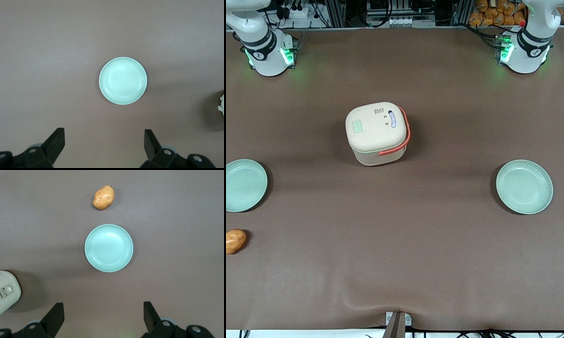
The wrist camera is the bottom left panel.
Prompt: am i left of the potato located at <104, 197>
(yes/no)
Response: no

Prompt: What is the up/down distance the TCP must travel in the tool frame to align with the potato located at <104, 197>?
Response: up 21.5 centimeters

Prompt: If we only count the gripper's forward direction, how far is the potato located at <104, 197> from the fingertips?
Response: about 36.7 centimeters

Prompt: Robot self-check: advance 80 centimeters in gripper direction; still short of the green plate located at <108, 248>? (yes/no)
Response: no

